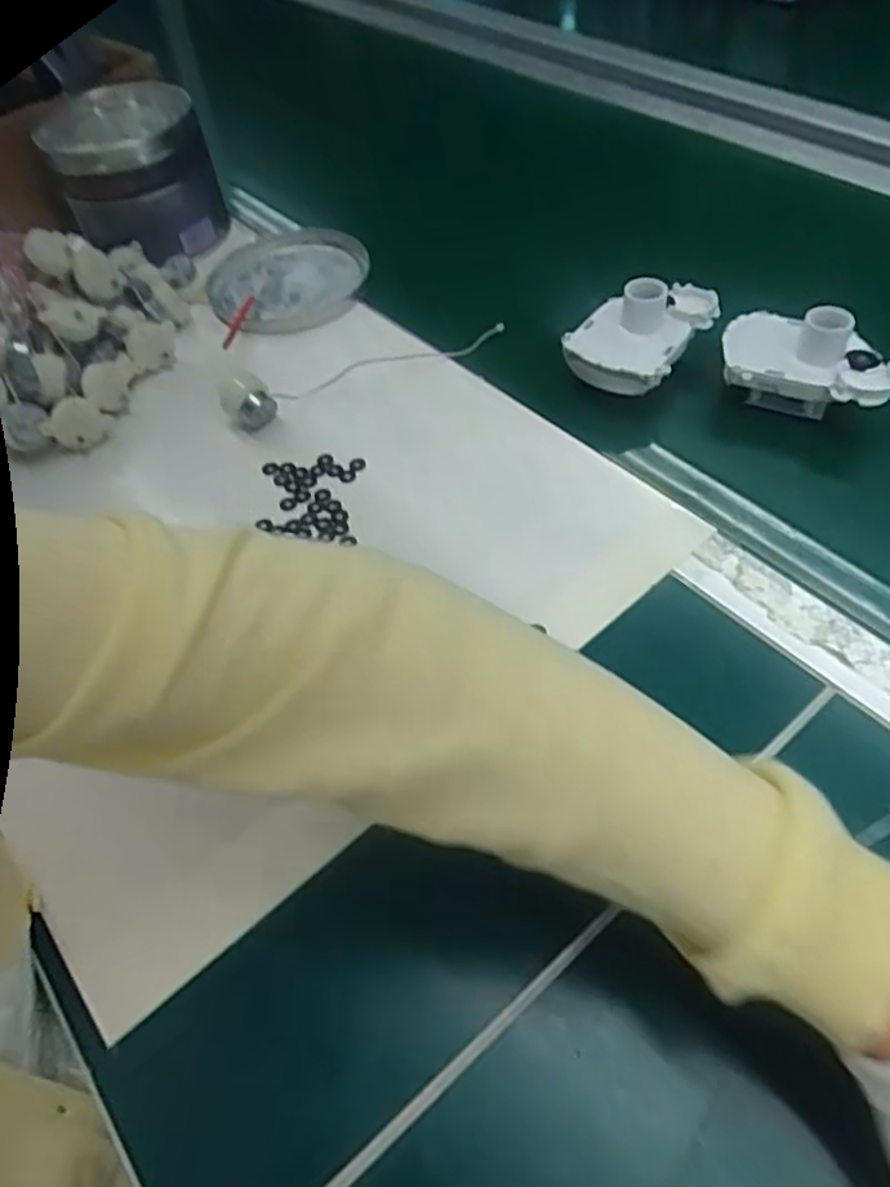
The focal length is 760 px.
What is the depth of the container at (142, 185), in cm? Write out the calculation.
Endpoints: (100, 86), (160, 265)
Actual span: about 16.0 cm
Apparent span = sqrt((160 - 100)^2 + (265 - 86)^2) = 189 px
Depth = focal length * actual span / apparent span = 760 * 16.0 / 189 = 64.3 cm
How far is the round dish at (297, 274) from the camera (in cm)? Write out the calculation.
Endpoints: (208, 303), (370, 263)
Actual span: about 13.7 cm
Apparent span = sqrt((370 - 208)^2 + (303 - 263)^2) = 167 px
Depth = focal length * actual span / apparent span = 760 * 13.7 / 167 = 62.3 cm
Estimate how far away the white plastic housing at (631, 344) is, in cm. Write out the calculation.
Endpoints: (592, 387), (712, 289)
Actual span: about 10.5 cm
Apparent span = sqrt((712 - 592)^2 + (387 - 289)^2) = 155 px
Depth = focal length * actual span / apparent span = 760 * 10.5 / 155 = 51.5 cm
